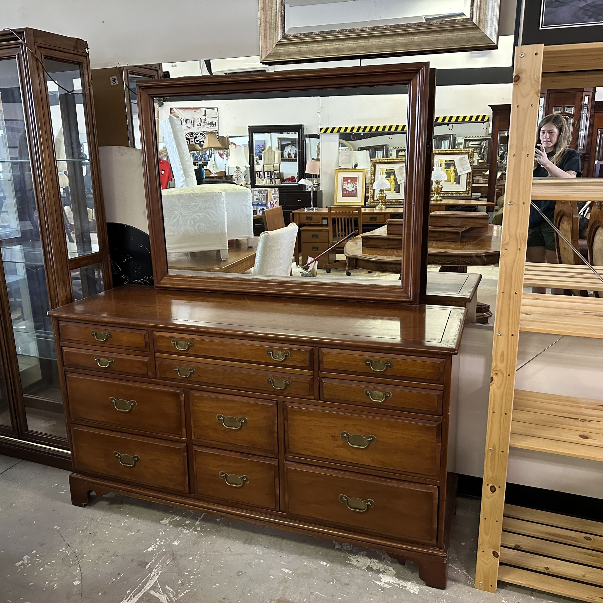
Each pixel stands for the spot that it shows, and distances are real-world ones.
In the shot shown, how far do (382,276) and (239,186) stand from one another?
75 cm

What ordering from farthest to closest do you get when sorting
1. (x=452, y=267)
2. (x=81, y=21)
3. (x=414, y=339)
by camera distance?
(x=81, y=21) > (x=452, y=267) > (x=414, y=339)

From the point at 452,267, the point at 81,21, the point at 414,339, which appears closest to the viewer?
the point at 414,339

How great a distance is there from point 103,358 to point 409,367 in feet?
4.31

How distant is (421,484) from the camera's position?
6.32ft

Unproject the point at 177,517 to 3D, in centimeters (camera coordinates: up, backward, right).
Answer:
(-99, -244, -57)

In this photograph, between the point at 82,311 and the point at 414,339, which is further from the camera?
the point at 82,311

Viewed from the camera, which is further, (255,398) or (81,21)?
(81,21)

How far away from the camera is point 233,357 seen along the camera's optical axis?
205cm

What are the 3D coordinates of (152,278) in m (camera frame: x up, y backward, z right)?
(0.12, -2.74, -0.77)

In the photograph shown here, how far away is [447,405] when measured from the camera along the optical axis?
5.95ft

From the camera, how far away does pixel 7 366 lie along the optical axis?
282 centimetres

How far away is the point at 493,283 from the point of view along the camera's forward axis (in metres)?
2.16

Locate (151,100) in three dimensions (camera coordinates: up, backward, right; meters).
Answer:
(0.91, -2.41, -0.68)

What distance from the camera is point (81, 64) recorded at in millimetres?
2463

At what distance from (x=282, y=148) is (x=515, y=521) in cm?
185

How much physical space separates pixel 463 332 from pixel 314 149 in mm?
1009

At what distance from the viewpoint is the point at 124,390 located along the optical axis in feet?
7.50

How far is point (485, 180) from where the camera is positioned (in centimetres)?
206

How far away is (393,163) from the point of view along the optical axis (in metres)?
2.11

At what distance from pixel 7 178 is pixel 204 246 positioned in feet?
3.74

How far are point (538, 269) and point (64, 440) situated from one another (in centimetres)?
244

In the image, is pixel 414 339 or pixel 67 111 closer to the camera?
pixel 414 339
